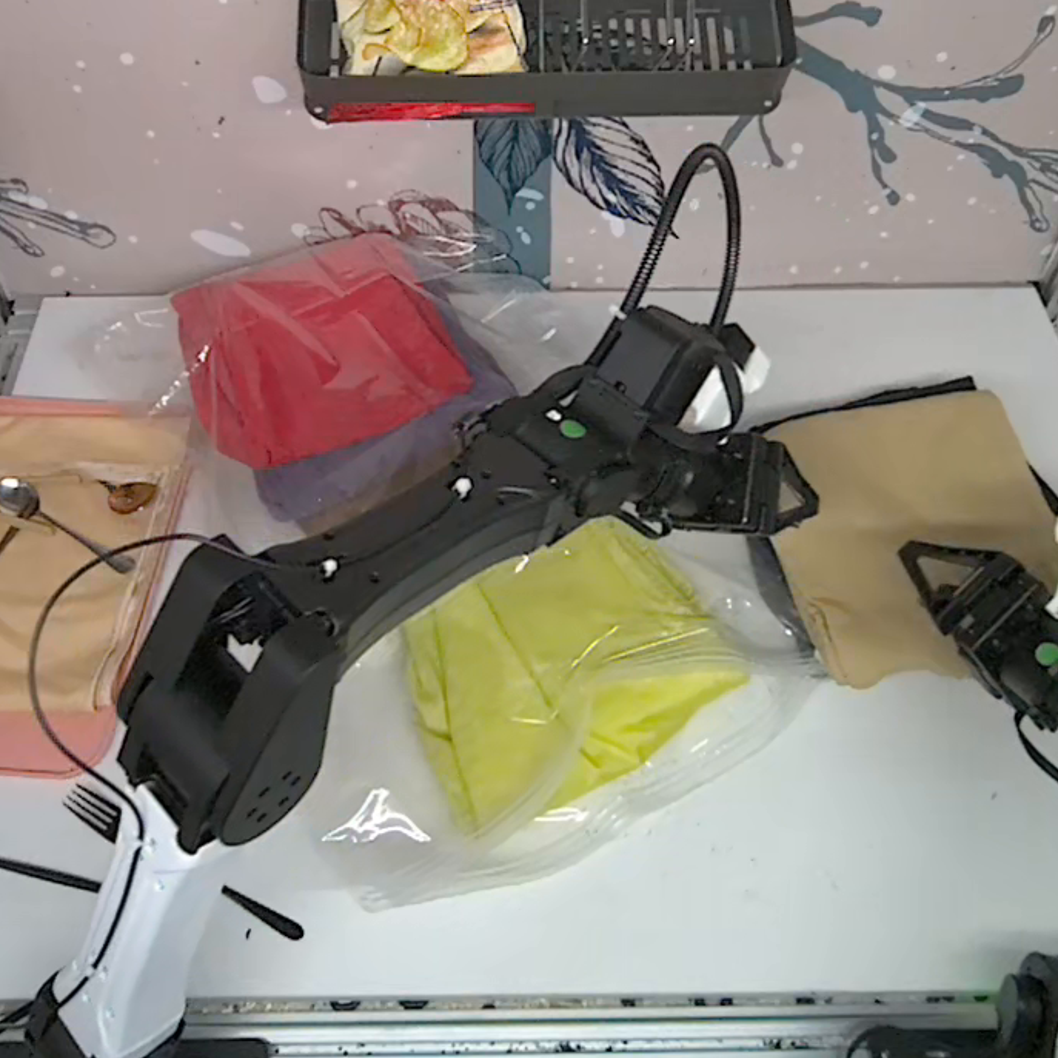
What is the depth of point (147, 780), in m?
0.57
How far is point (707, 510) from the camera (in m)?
0.77
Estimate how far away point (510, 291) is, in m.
1.21
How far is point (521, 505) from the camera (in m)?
0.62
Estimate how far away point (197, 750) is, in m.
0.53
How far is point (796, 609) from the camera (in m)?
0.93
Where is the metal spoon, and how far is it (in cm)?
(14, 495), 104.6 cm
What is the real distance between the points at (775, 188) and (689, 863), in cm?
69.3
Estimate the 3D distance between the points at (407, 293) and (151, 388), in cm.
26.2
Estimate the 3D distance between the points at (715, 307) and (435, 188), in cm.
49.0
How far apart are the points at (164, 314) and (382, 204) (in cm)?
26.0
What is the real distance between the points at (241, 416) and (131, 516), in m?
0.14
